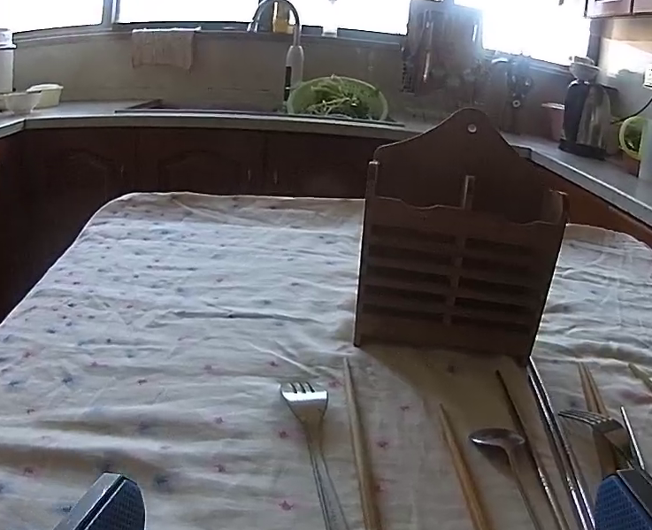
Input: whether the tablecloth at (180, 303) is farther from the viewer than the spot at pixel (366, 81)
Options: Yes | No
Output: No
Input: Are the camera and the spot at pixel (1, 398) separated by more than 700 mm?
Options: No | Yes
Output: No
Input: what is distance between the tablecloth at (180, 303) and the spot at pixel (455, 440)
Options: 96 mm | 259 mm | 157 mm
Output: 259 mm
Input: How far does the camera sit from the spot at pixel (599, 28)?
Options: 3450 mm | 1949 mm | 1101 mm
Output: 1949 mm
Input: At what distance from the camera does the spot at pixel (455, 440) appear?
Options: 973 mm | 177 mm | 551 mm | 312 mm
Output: 312 mm
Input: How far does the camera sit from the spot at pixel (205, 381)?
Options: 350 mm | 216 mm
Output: 350 mm
